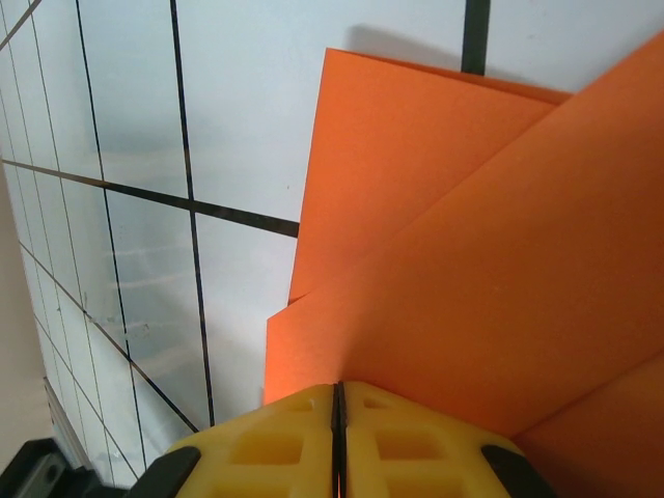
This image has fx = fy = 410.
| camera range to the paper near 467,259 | 65 millimetres |
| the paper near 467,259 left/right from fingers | Right 20 millimetres |
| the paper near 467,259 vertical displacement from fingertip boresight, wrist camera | Up 42 millimetres |
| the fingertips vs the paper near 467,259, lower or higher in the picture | Lower |
